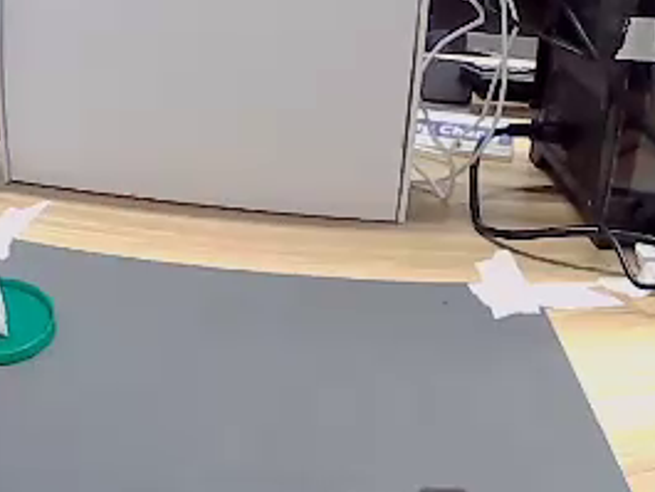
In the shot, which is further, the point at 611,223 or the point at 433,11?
the point at 433,11

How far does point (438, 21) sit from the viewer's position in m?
0.549

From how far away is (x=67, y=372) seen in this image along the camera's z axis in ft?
1.050

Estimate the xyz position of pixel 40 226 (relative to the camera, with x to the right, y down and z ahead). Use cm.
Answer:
(-21.3, -0.5, 46.7)

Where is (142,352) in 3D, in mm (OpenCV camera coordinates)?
(-99, 60, 348)

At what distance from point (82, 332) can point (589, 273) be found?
0.331 meters

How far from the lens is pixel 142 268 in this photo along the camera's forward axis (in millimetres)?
433

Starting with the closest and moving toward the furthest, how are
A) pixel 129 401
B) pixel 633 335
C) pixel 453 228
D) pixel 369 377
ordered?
1. pixel 129 401
2. pixel 369 377
3. pixel 633 335
4. pixel 453 228

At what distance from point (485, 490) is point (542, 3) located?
0.462 m

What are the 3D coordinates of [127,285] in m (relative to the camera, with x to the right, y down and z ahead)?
(-0.123, 0.029, 0.408)

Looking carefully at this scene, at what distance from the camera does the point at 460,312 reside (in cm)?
40.6

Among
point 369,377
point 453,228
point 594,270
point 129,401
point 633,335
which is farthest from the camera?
point 453,228

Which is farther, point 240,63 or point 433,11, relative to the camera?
point 433,11

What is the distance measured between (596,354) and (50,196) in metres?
0.415

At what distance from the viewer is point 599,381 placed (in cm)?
33.7

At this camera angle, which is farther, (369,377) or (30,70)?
(30,70)

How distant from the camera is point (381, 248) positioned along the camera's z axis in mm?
483

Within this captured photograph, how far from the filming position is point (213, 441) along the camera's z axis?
11.46 inches

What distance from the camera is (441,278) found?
0.448 metres

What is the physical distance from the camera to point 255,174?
514 mm

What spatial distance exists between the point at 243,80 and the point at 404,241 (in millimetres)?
159

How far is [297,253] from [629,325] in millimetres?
220

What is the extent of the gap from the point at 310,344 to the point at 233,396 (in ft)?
0.211
